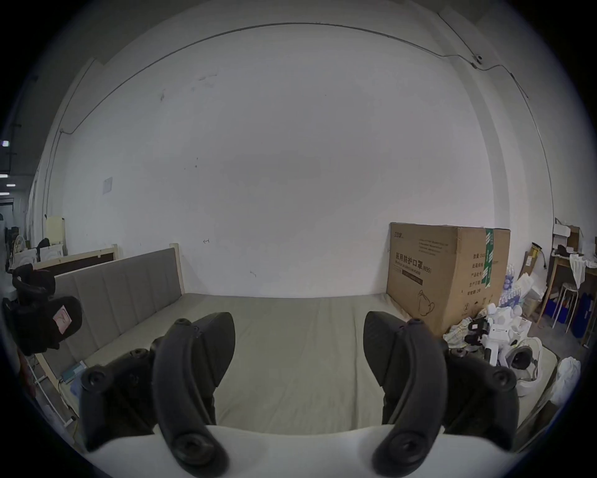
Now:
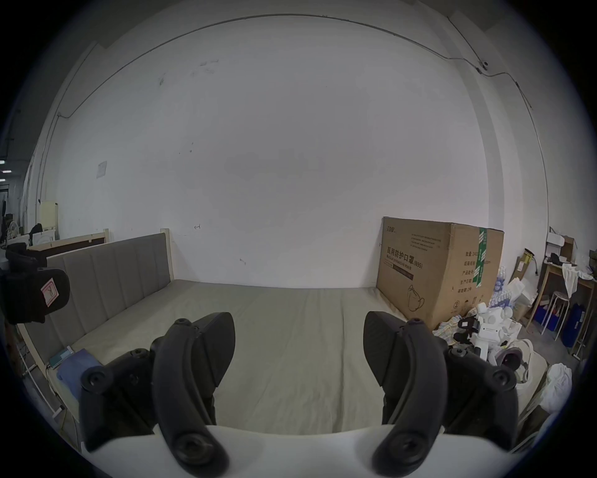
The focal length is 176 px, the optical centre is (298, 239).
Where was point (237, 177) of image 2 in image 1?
[243, 190]
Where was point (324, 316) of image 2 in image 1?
[335, 324]
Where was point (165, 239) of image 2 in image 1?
[175, 254]
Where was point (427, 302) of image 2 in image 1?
[437, 306]
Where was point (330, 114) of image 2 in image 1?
[331, 123]
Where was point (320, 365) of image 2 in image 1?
[333, 374]
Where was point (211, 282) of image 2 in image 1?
[222, 294]
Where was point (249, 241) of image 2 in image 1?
[258, 253]
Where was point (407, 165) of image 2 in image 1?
[411, 169]
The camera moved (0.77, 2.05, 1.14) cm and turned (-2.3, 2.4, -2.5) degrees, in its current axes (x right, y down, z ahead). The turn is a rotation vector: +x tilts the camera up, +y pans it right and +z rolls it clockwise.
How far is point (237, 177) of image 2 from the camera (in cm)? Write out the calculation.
Same point in image 1: (243, 190)
Lens distortion: small
With the camera's turn undone = (243, 190) rotated by (2.3, -2.4, 2.5) degrees = (236, 179)
Parallax in y = 179 − 177 = 2 px, too small to triangulate
Depth ≈ 103.4 cm
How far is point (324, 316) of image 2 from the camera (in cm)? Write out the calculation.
Same point in image 1: (335, 324)
Lens distortion: too large to triangulate
Depth ≈ 79.1 cm
